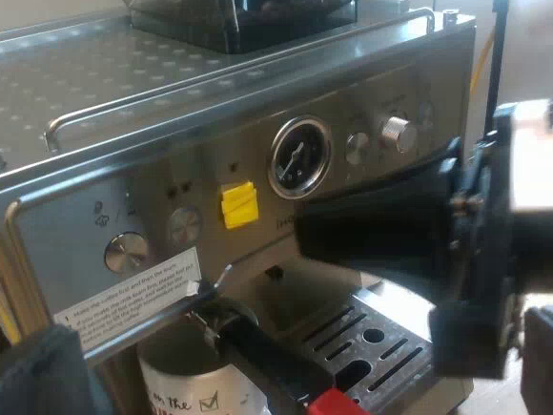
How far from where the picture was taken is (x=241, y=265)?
297mm

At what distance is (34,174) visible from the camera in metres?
0.216

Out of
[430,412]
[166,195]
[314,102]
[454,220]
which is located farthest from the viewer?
[430,412]

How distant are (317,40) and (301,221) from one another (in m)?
0.123

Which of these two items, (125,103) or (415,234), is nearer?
(415,234)

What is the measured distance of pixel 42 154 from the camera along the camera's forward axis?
0.223m

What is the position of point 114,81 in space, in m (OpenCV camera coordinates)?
(-0.082, -0.064, 0.300)

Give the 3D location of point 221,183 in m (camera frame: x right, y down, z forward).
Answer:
(-0.026, -0.011, 0.271)

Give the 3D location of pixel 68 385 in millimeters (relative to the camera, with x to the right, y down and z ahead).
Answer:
(-40, 34, 112)

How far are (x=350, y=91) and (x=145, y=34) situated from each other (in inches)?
6.46

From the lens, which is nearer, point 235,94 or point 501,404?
point 235,94

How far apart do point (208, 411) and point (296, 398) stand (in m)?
0.112

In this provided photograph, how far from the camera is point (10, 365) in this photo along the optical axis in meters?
0.097

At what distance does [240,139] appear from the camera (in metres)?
0.271

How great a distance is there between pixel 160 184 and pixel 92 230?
1.34 inches

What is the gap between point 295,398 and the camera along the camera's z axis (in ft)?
0.884

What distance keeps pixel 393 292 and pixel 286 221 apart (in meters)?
0.350

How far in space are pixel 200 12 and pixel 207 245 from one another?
0.145m

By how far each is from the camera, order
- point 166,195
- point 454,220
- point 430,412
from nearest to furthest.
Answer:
point 454,220, point 166,195, point 430,412

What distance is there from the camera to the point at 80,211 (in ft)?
0.753

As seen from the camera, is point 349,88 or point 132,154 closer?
point 132,154

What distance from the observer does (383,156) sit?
347mm

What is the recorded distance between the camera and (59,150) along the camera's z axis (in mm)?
223
